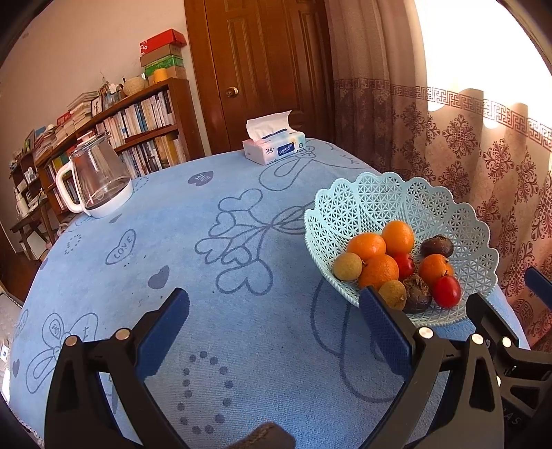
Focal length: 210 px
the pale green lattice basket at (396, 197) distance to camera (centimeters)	25.3
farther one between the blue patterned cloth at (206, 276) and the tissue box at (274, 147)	tissue box
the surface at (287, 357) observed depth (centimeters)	14.8
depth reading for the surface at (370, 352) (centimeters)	13.8
